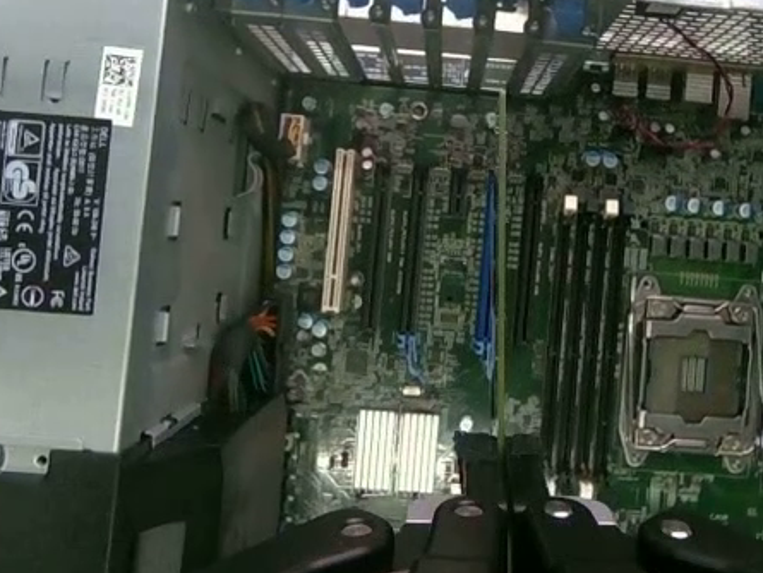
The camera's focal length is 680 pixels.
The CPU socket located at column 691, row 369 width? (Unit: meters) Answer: It's about 0.076 m across.
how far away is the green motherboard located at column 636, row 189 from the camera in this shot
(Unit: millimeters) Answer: I'd say 373 mm.
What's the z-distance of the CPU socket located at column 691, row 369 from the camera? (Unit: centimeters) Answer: It's 36.6 cm away.
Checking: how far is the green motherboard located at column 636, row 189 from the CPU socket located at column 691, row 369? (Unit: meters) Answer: That's roughly 0.102 m.
